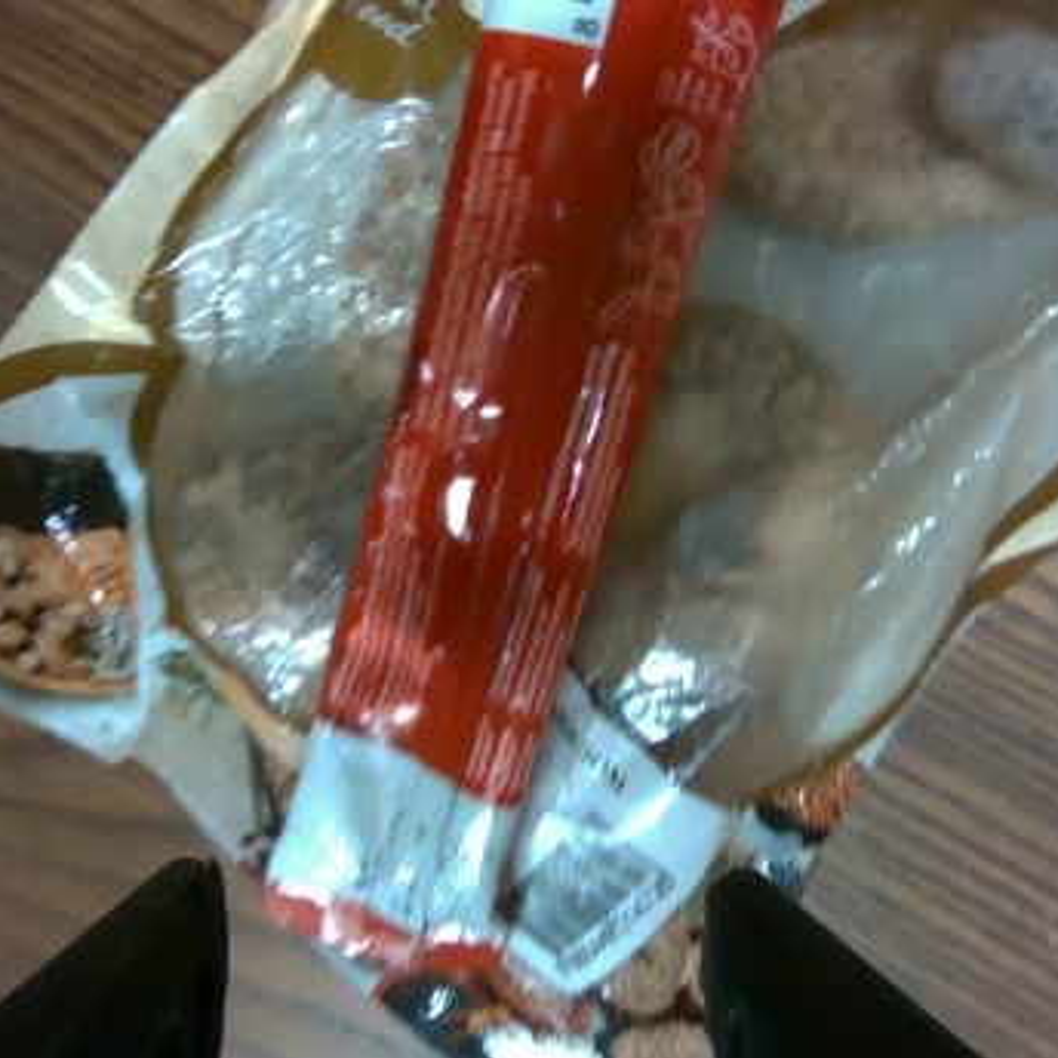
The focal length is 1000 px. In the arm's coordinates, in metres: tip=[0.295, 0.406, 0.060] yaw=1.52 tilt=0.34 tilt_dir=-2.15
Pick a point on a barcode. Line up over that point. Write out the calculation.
Barcode: pixel (595, 887)
Where the gripper would land: (546, 770)
Gap right in the image ≈ 0.006 m
Gap up in the image ≈ -0.019 m
Image right, in the arm's axes = (cos(yaw), sin(yaw)) = (cos(1.52), sin(1.52)) = (0.051, 0.999)
Image up, in the arm's axes = (-sin(yaw), cos(yaw)) = (-0.999, 0.051)
Move = gap right * image right + gap up * image up = 0.006 * (0.051, 0.999) + (-0.019) * (-0.999, 0.051) = (0.019, 0.005) m
Goal = tip + move = (0.295, 0.406) + (0.019, 0.005) = (0.314, 0.411) m
Distance to move = sqrt(0.019^2 + 0.005^2) = 0.01965 m
Lined up before the move (within 0.02 m)? 0.01965 < 0.02, so yes
